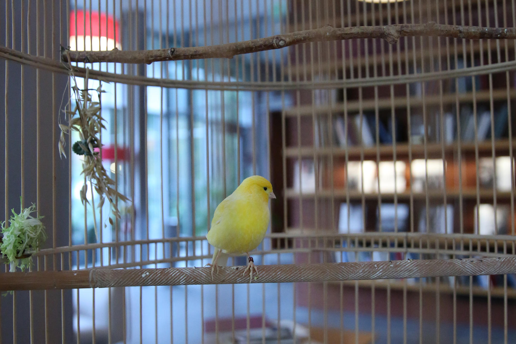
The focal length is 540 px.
<question>Say the depth of the yellow canary. Measure in inches. Digits only.</question>
<answer>22.9</answer>
<question>How far does the spot at pixel x=417, y=269 lie from the point of view of this shot, in inches? Digits only.</question>
<answer>22.0</answer>
<question>From where this photo was taken, how far away is the dried plant sprig at pixel x=88, y=145, in inches? Digits only.</question>
<answer>24.2</answer>
<question>Any idea how far the yellow canary at pixel x=241, y=222 is from the dried plant sprig at pixel x=88, y=145, in inches? Digits only.</question>
<answer>7.8</answer>
<question>Estimate depth: the spot at pixel x=500, y=144. Measure in inches. Digits only.</question>
<answer>35.7</answer>
<question>how far away is the spot at pixel x=227, y=218 from the camera in this shot
Measure in inches. Digits only.</question>
<answer>23.2</answer>
